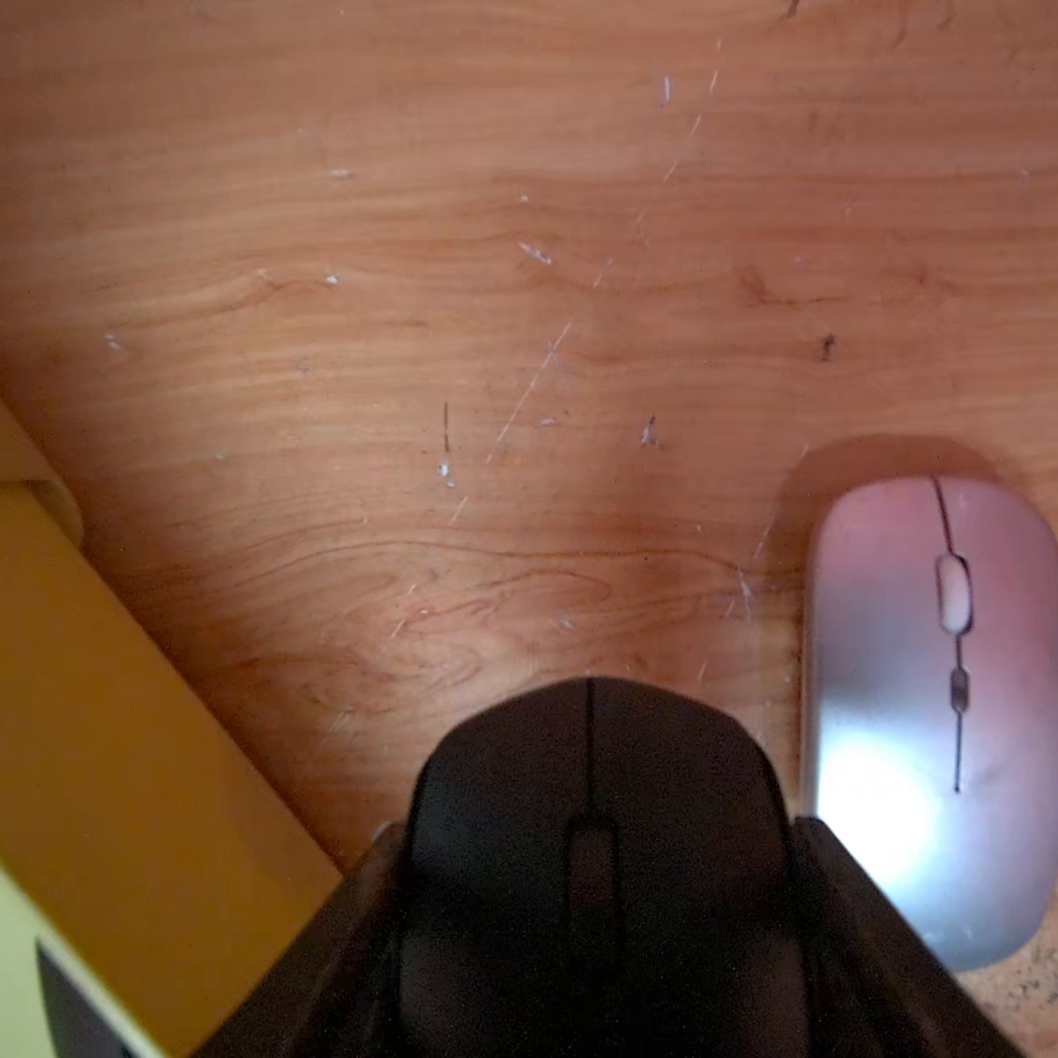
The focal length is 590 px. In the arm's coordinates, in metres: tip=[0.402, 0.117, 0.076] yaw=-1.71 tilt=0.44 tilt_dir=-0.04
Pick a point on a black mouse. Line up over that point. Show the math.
Black mouse: pixel (599, 905)
Going straight down, the gripper lands at: (613, 857)
Gap right in the image ≈ -0.001 m
Gap up in the image ≈ 0.011 m (measured parallel to the ground, though from here the point appears below the landing spot)
Image right, in the arm's axes = (cos(yaw), sin(yaw)) = (cos(-1.71), sin(-1.71)) = (-0.139, -0.990)
Image up, in the arm's axes = (-sin(yaw), cos(yaw)) = (0.990, -0.139)
Move = gap right × image right + gap up × image up = -0.001 × (-0.139, -0.990) + 0.011 × (0.990, -0.139) = (0.011, -0.001) m
Target = tip + move = (0.402, 0.117) + (0.011, -0.001) = (0.413, 0.116) m
Length of the move = √(0.011² + (-0.001)²) = 0.011 m
Lined up before moving (within 0.02 m)? 0.011 < 0.02, so yes
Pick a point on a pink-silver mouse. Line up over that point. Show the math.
Pink-silver mouse: pixel (940, 681)
Going straight down, the gripper lands at: (613, 857)
Gap right in the image ≈ 0.067 m
Gap up in the image ≈ 0.018 m
Image right, in the arm's axes = (cos(yaw), sin(yaw)) = (cos(-1.71), sin(-1.71)) = (-0.139, -0.990)
Image up, in the arm's axes = (-sin(yaw), cos(yaw)) = (0.990, -0.139)
Move = gap right × image right + gap up × image up = 0.067 × (-0.139, -0.990) + 0.018 × (0.990, -0.139) = (0.009, -0.069) m
Target = tip + move = (0.402, 0.117) + (0.009, -0.069) = (0.411, 0.048) m
Length of the move = √(0.009² + (-0.069)²) = 0.070 m
Lined up before moving (within 0.02 m)? 0.070 ≥ 0.02, so no
